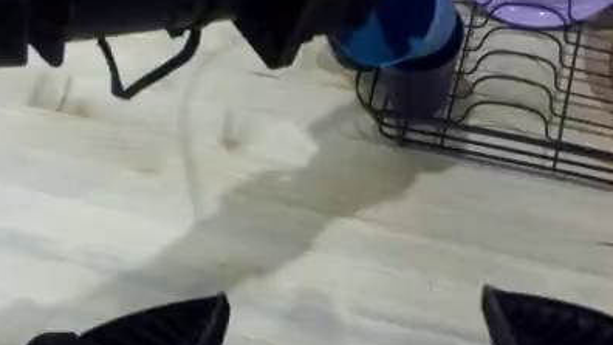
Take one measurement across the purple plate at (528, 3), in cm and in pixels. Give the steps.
True size: about 12.7 cm
Opposite edges: (479, 4), (612, 4)
Apparent size = 612 - 479 = 133 px
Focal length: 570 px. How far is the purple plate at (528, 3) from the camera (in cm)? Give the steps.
Distance = focal length * true size / apparent size = 570 * 12.7 / 133 = 54.4 cm
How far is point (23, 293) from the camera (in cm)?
57.3
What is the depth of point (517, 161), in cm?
55.9
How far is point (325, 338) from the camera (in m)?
0.538
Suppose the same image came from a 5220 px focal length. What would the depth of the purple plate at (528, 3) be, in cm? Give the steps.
Distance = focal length * true size / apparent size = 5220 * 12.7 / 133 = 498.5 cm
